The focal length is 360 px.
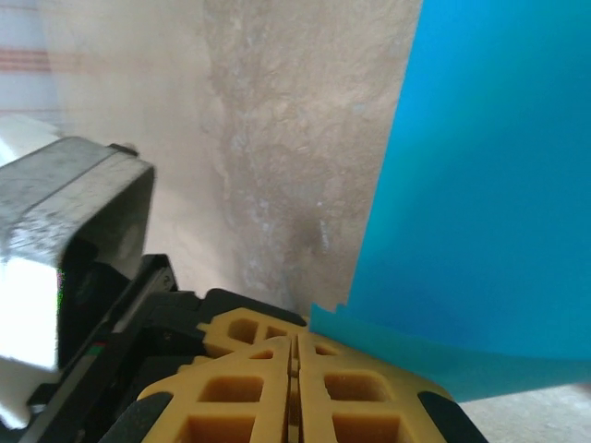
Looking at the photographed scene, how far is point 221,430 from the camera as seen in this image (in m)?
0.060

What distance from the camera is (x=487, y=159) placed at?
77 millimetres

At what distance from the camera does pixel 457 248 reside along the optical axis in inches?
3.42

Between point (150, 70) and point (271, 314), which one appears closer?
point (271, 314)

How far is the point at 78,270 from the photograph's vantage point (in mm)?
76

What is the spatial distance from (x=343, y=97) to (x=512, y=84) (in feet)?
0.167

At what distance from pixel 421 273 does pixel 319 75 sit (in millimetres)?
69

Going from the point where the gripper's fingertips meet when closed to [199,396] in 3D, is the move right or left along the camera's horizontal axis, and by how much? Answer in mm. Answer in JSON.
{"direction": "left", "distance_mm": 17}

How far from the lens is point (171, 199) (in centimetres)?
25.0

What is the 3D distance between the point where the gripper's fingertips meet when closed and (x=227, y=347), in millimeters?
32

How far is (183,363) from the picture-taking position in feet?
0.369

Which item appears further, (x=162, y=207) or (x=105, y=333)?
(x=162, y=207)

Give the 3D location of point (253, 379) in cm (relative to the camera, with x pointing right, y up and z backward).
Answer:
(-0.8, -3.2, -7.1)

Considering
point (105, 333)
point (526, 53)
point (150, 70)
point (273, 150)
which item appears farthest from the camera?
point (150, 70)

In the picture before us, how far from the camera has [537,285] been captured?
0.074 metres

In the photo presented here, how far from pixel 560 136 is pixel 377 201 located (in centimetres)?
4.9

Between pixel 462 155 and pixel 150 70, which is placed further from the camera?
pixel 150 70

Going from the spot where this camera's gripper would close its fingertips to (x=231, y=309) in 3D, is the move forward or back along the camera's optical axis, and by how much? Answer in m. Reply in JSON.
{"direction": "forward", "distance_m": 0.039}

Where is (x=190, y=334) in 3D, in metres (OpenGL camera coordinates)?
(-0.034, -0.038, -0.118)

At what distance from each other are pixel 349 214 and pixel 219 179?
0.295 feet

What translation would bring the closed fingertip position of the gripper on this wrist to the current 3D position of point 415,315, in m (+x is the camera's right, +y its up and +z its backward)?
(0.033, 0.007, -0.007)

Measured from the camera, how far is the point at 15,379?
99mm

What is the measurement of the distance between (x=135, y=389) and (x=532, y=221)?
0.366ft

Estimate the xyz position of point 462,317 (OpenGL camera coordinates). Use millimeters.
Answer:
(41, -24, -89)

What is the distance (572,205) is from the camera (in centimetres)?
6.7

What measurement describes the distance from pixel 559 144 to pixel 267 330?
101 mm

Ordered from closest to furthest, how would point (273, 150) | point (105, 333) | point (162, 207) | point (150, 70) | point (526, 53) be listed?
point (526, 53) → point (105, 333) → point (273, 150) → point (150, 70) → point (162, 207)
